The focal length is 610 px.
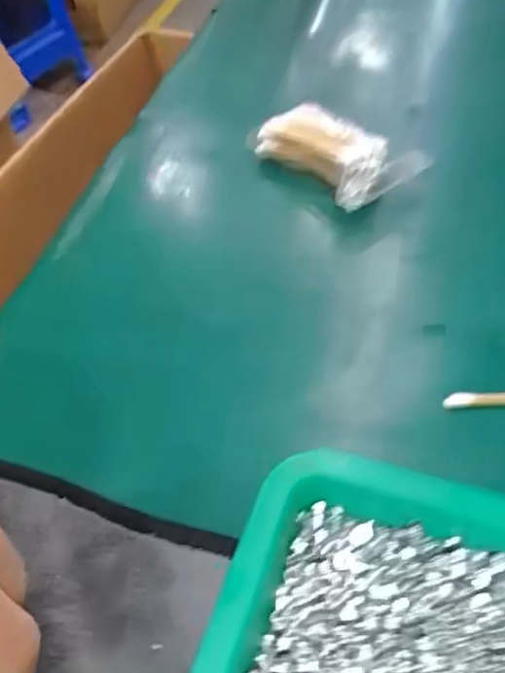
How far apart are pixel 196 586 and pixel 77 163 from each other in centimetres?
125.9

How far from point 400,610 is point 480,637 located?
0.025m

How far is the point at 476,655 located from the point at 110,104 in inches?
45.98

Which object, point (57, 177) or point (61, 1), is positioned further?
point (61, 1)

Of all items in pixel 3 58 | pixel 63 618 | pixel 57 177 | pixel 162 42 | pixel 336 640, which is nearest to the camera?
pixel 336 640

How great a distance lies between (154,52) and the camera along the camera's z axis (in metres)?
0.867

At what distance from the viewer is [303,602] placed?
0.197m

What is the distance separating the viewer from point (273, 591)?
0.652ft

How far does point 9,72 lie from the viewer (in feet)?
3.716

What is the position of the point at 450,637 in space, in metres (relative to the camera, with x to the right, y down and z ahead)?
(0.061, 0.093, 0.189)

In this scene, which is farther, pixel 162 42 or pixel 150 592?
pixel 162 42

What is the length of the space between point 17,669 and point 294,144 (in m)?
0.286

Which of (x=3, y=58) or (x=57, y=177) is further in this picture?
(x=57, y=177)

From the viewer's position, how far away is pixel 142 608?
0.212 metres

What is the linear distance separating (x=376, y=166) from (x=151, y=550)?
0.728ft

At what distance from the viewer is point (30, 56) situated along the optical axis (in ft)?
5.674

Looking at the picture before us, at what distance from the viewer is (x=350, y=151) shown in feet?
1.065

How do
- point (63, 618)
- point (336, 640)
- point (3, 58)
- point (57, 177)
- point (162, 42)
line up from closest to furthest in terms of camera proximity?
point (336, 640)
point (63, 618)
point (162, 42)
point (3, 58)
point (57, 177)

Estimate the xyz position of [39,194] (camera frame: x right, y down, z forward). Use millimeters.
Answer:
(-488, -325, 1409)

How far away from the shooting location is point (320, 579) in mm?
201

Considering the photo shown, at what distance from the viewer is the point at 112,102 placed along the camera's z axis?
3.800ft

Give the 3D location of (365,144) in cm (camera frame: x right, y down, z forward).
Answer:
(6.0, -10.3, 32.3)
